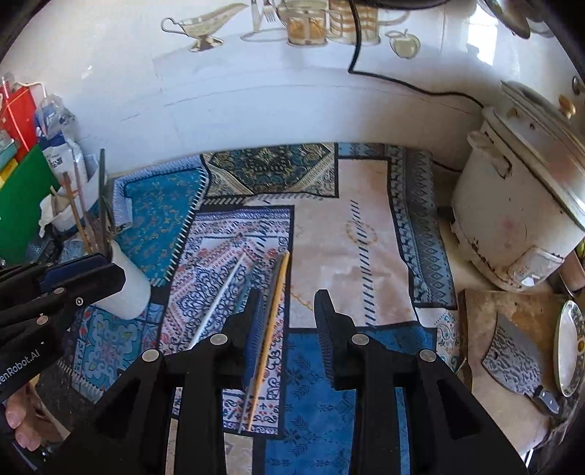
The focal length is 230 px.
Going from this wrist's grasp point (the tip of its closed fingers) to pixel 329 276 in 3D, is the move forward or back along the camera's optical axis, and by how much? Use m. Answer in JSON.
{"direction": "forward", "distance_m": 0.157}

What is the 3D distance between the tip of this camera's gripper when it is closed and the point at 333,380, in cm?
6.6

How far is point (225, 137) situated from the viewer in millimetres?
357

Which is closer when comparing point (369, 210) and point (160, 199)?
point (369, 210)

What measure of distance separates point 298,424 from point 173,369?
0.204 metres

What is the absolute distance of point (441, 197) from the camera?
32.3 centimetres

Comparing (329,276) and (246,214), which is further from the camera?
(246,214)

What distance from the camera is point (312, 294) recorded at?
0.274 metres

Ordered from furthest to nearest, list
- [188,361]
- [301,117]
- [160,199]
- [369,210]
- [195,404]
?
1. [160,199]
2. [369,210]
3. [301,117]
4. [188,361]
5. [195,404]

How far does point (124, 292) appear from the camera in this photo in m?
0.229

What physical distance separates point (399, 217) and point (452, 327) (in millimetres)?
194

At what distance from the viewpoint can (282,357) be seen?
9.20 inches

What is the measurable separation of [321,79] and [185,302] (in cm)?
36.8

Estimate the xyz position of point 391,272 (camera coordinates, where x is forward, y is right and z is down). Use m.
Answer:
(0.277, 0.141, 0.042)

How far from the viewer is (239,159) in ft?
1.229

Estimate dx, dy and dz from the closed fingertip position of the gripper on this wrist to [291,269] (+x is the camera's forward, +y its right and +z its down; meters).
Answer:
(0.165, 0.007, 0.001)

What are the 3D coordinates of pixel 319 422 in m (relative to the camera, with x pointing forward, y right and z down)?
(0.186, 0.037, 0.198)

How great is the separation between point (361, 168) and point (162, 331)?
40.3cm

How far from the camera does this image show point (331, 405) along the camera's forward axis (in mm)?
197

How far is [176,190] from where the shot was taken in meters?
0.414

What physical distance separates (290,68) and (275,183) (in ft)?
0.674

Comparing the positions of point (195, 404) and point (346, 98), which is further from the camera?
point (346, 98)

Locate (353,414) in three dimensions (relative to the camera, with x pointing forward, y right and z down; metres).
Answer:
(0.187, 0.074, 0.191)

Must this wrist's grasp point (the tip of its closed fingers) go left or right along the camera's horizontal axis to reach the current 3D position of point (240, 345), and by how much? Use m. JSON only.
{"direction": "left", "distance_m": 0.018}

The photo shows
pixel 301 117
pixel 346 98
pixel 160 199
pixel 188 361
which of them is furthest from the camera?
pixel 160 199

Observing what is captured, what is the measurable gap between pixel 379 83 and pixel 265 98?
17.4cm

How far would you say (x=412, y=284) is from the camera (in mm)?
264
